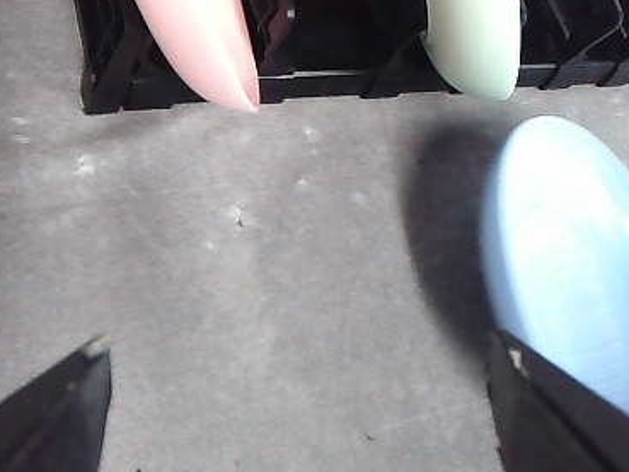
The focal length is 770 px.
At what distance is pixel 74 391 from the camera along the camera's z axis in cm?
10.6

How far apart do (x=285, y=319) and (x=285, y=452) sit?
6.1 cm

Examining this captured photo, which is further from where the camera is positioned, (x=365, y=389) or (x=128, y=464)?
(x=365, y=389)

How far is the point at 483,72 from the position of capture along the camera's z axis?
13.45 inches

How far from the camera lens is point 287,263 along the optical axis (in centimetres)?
39.0

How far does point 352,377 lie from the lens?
388 millimetres

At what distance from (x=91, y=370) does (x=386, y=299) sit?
1.000ft

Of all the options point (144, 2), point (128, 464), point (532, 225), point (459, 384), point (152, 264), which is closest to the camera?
point (144, 2)

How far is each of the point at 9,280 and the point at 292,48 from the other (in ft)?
0.628

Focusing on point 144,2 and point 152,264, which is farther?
point 152,264

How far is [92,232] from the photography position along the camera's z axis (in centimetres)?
35.0

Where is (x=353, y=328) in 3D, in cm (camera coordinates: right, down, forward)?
(2.0, 4.6, 39.6)

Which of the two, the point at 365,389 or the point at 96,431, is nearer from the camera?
the point at 96,431

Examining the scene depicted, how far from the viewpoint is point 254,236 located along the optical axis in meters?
0.386

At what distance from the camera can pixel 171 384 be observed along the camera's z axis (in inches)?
13.68

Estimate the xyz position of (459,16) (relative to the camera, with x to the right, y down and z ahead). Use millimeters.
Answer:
(62, -94, 324)

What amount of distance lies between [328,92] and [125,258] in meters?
0.150

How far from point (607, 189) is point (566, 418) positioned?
429 mm

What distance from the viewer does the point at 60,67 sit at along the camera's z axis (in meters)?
0.365

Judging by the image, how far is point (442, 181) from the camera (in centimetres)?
45.0

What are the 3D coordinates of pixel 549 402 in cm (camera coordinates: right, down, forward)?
(2.9, 2.0, 9.8)

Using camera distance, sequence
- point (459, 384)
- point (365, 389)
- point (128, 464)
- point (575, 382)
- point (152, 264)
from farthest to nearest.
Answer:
point (459, 384) > point (365, 389) > point (152, 264) > point (128, 464) > point (575, 382)

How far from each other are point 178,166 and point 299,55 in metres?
0.097
